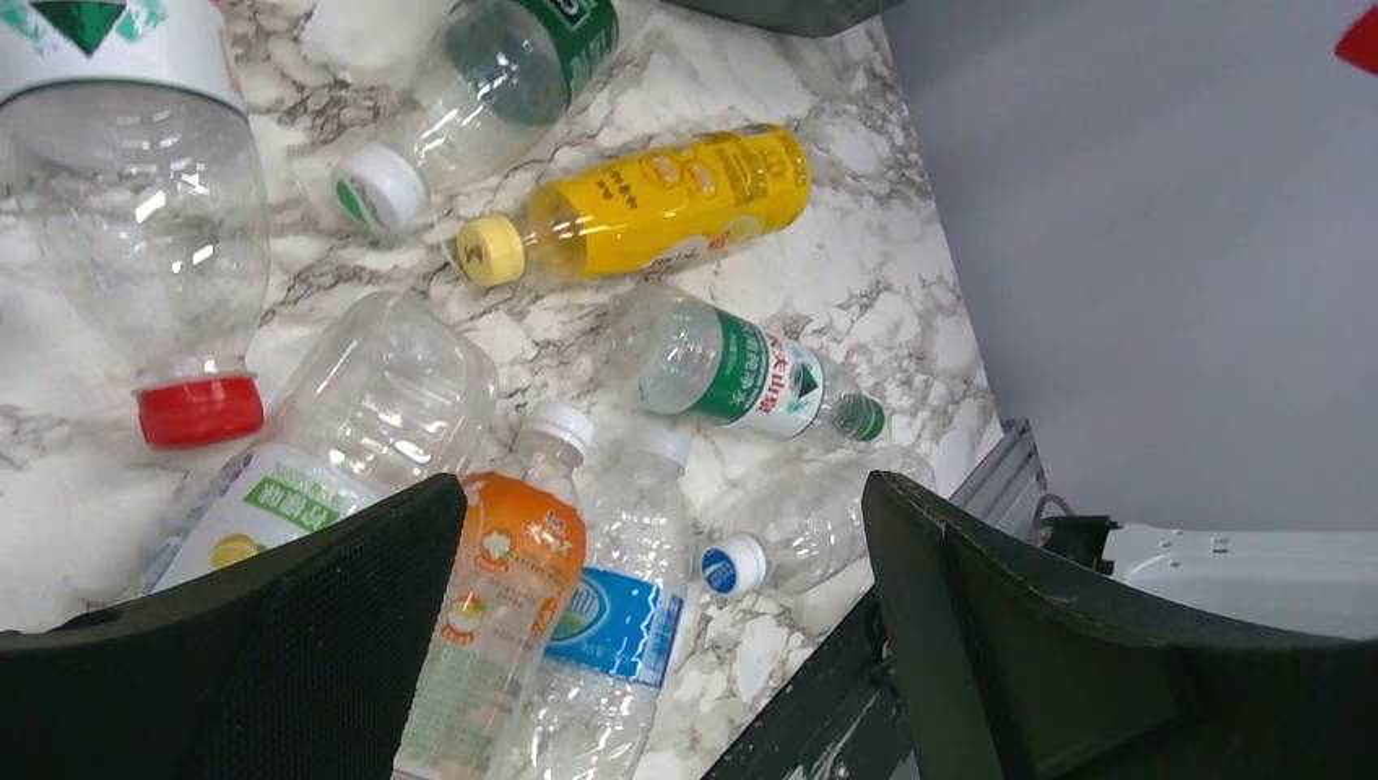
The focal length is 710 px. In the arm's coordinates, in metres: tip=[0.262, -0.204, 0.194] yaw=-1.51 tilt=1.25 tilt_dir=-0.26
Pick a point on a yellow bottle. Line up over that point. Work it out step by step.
Yellow bottle: pixel (676, 202)
Where the gripper would land: (347, 529)
Error right in the image ≈ 0.121 m
Error up in the image ≈ 0.166 m
Image right, in the arm's axes = (cos(yaw), sin(yaw)) = (cos(-1.51), sin(-1.51)) = (0.061, -0.998)
Image up, in the arm's axes = (-sin(yaw), cos(yaw)) = (0.998, 0.061)
Move = error right * image right + error up * image up = 0.121 * (0.061, -0.998) + 0.166 * (0.998, 0.061) = (0.173, -0.111) m
Target = tip + move = (0.262, -0.204) + (0.173, -0.111) = (0.435, -0.315) m
Length of the move = sqrt(0.173^2 + (-0.111)^2) = 0.206 m
Lined up before moving (within 0.02 m)? 0.206 >= 0.02, so no
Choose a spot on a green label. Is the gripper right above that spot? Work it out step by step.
Green label: pixel (733, 390)
Where the gripper would land: (347, 529)
Error right in the image ≈ 0.167 m
Error up in the image ≈ 0.076 m
Image right, in the arm's axes = (cos(yaw), sin(yaw)) = (cos(-1.51), sin(-1.51)) = (0.061, -0.998)
Image up, in the arm's axes = (-sin(yaw), cos(yaw)) = (0.998, 0.061)
Move = error right * image right + error up * image up = 0.167 * (0.061, -0.998) + 0.076 * (0.998, 0.061) = (0.086, -0.162) m
Target = tip + move = (0.262, -0.204) + (0.086, -0.162) = (0.348, -0.366) m
Length of the move = sqrt(0.086^2 + (-0.162)^2) = 0.183 m
Lined up (within 0.02 m)? 0.183 >= 0.02, so no
